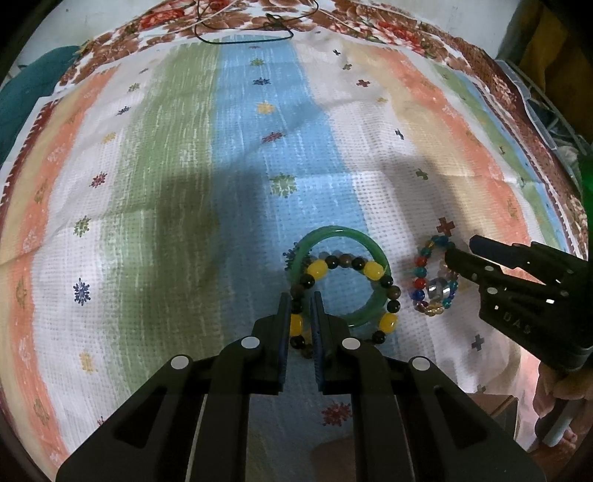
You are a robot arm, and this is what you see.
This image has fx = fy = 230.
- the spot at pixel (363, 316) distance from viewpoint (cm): 14.9
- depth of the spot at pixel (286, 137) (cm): 19.4
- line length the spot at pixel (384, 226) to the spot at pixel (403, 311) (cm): 6.9
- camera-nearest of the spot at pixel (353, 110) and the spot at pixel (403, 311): spot at pixel (403, 311)
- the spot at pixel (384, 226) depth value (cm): 17.6
